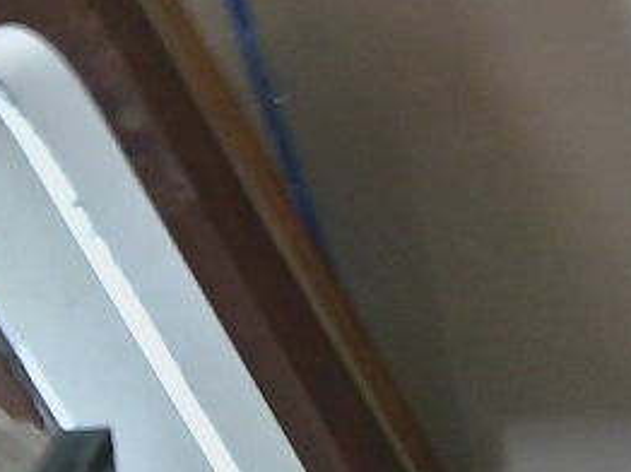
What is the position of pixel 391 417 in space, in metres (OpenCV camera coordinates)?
(0.028, 0.067, 0.420)

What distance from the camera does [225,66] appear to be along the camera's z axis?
0.399 meters

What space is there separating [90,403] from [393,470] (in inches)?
8.49

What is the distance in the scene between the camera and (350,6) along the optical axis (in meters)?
0.348

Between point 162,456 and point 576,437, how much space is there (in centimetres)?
19.8

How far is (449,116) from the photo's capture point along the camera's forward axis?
0.345 m

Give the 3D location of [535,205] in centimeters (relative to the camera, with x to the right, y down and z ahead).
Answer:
(6.7, -0.9, 34.1)

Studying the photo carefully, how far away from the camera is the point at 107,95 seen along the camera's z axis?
9.50 inches

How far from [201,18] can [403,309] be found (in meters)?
0.126

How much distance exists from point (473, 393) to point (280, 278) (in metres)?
0.080

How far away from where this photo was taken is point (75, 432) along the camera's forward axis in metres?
0.143

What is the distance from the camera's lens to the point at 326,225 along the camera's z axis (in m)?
0.407

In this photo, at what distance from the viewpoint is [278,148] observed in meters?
0.402

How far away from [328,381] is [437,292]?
0.052 metres

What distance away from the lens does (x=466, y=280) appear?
37.8 centimetres

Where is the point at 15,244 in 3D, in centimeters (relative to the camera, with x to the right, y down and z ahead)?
(-5.6, 0.1, 21.7)

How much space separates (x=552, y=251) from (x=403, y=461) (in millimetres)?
115

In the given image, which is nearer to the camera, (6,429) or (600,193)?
(6,429)

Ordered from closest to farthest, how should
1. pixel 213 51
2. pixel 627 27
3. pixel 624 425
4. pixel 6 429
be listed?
pixel 6 429, pixel 627 27, pixel 624 425, pixel 213 51

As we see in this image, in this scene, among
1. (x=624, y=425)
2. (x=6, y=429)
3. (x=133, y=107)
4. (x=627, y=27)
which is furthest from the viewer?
(x=624, y=425)

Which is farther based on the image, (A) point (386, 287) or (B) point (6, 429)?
(A) point (386, 287)

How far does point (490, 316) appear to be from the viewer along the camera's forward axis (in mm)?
380

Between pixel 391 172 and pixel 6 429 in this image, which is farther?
pixel 391 172
